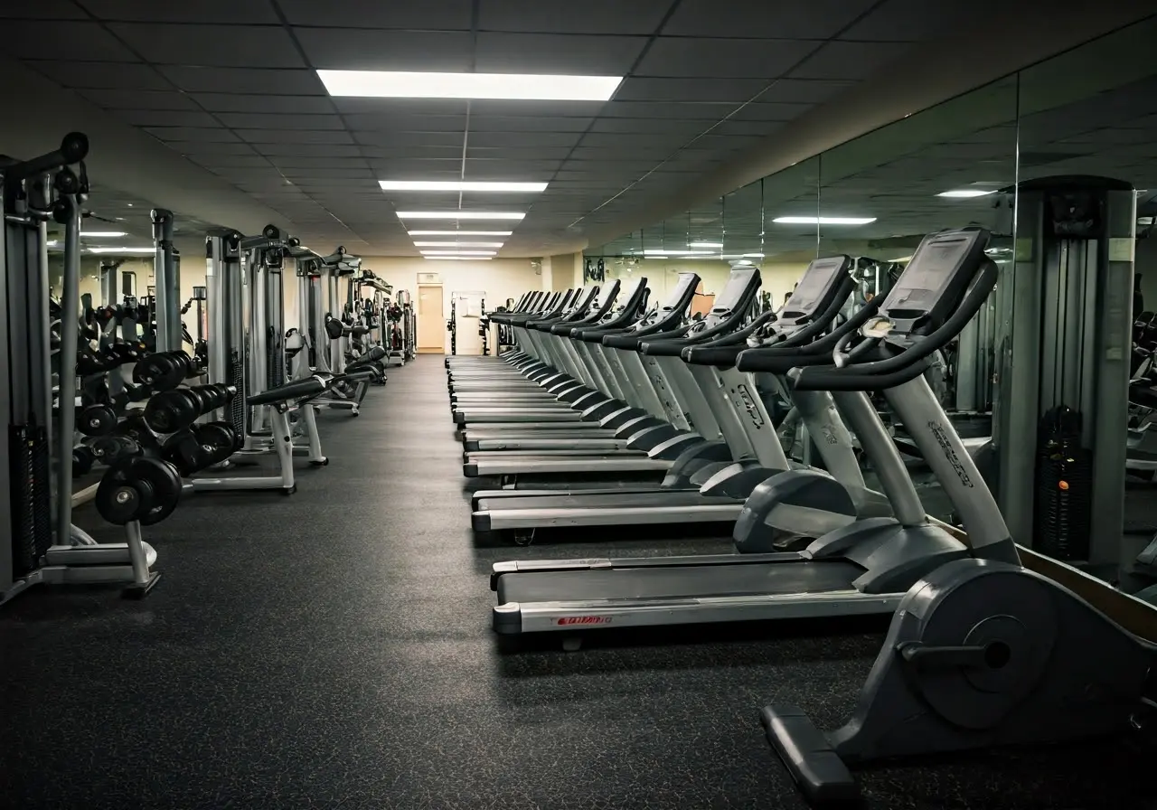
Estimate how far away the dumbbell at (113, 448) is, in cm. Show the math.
Edge pixels: (91, 449), (142, 449)
Real size ≈ 33.1 cm
Size in the image = 142 - 91 = 51 px
Focal length ≈ 930 px
Depth = focal length * real size / size in the image = 930 * 33.1 / 51 = 603.6 cm
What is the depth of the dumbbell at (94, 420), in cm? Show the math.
Edge pixels: (76, 420), (118, 420)
Real size ≈ 27.5 cm
Size in the image = 118 - 76 = 42 px
Depth = focal length * real size / size in the image = 930 * 27.5 / 42 = 608.9 cm
